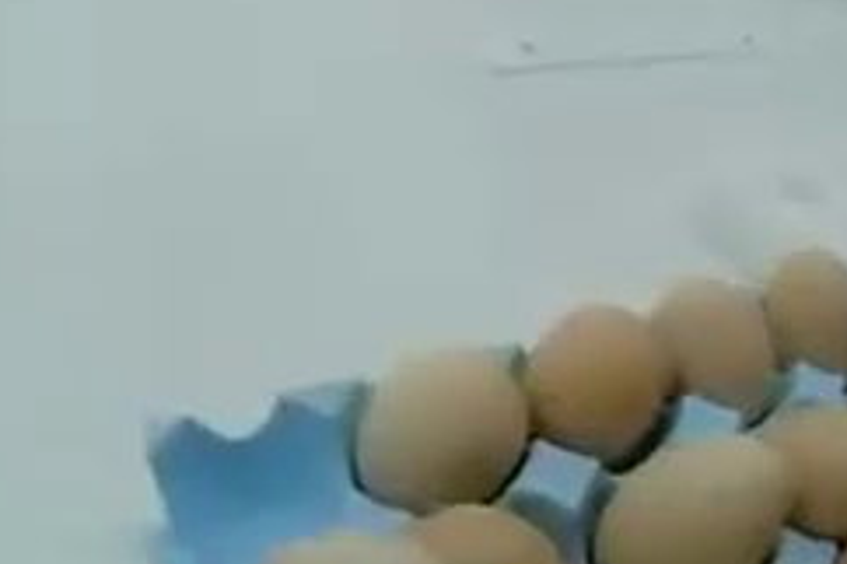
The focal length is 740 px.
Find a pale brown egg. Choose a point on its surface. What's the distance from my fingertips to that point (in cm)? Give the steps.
Where the fingertips would meet: pixel (324, 527), depth ≈ 12.4 cm
Pale brown egg: pixel (442, 436), depth ≈ 17.1 cm
Ahead = object depth - fingertip depth = 17.1 - 12.4 = 4.7 cm
Right of the fingertips ≈ 2.7 cm
Down from the fingertips ≈ -0.4 cm
Straight-line distance = √(ahead² + right² + down²) = √(4.7² + 2.7² + (-0.4)²) = 5.4 cm
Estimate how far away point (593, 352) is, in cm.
18.6
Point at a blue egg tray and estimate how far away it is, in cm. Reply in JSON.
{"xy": [271, 488], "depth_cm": 18.6}
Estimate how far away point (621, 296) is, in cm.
28.1
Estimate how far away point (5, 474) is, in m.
0.213
